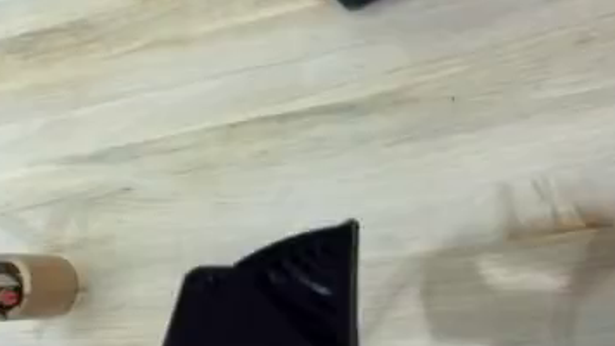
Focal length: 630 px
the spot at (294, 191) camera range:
54.3 centimeters.
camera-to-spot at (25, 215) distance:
63.8 centimeters.
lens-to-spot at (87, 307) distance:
59.5 centimeters.
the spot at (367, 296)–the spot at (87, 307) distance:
26.8 centimeters.
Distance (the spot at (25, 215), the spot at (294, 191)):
28.2 centimeters.
